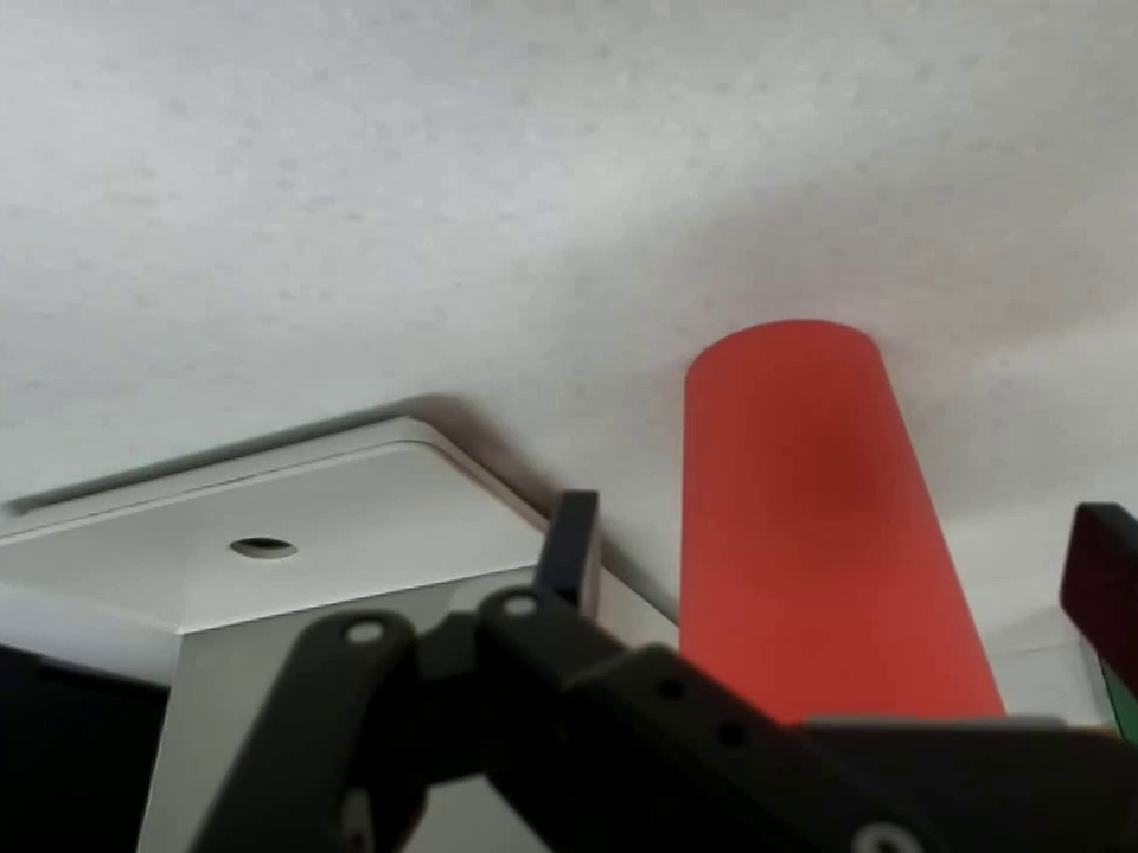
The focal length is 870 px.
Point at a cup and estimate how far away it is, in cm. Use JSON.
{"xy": [812, 520], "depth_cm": 19.6}
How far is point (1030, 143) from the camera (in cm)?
18.8
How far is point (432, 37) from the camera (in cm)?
15.6
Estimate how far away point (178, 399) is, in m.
0.250
